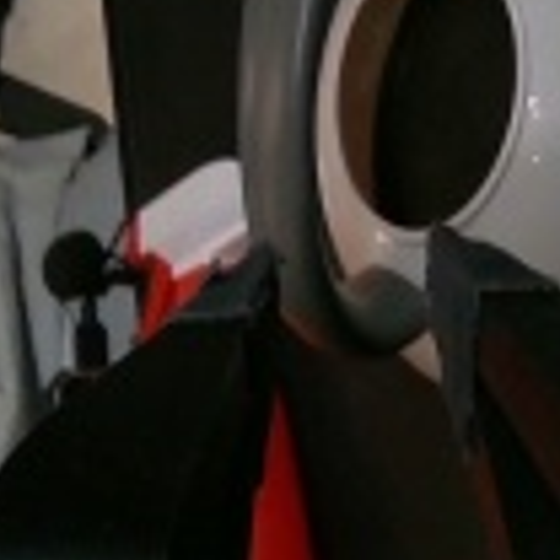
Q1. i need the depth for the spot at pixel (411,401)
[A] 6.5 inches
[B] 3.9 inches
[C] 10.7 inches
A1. C

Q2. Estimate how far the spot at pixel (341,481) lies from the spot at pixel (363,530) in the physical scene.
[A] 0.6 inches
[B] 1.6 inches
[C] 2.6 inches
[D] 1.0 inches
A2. A

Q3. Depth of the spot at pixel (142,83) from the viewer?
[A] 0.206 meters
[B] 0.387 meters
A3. B

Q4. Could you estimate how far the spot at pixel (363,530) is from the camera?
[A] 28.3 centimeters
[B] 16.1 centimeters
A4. A

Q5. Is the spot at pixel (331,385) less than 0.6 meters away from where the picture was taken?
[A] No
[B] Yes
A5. B

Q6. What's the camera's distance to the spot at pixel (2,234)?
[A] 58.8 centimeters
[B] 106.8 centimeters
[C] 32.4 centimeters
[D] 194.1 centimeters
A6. A

